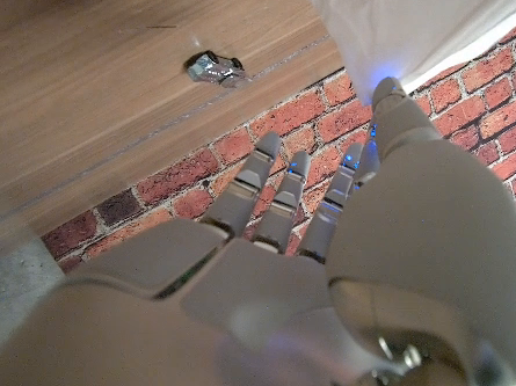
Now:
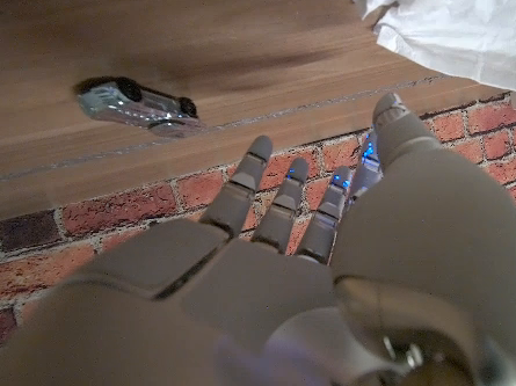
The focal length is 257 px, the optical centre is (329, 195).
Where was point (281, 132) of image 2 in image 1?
[288, 77]
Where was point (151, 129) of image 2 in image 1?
[221, 83]
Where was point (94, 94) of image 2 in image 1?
[197, 64]
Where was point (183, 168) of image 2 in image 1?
[219, 129]
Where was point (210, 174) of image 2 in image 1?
[238, 132]
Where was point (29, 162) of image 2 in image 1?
[140, 133]
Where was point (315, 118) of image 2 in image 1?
[315, 57]
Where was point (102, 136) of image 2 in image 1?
[184, 100]
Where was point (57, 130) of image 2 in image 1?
[165, 99]
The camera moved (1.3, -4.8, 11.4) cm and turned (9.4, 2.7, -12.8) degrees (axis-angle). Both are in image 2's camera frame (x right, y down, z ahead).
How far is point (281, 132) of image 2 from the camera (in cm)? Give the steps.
Same point in image 1: (288, 77)
Lens distortion: small, but non-square pixels can throw off triangulation
Depth: about 37.3 cm
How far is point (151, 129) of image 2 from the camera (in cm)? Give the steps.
Same point in image 1: (221, 83)
Lens distortion: small, but non-square pixels can throw off triangulation
Depth: about 17.2 cm
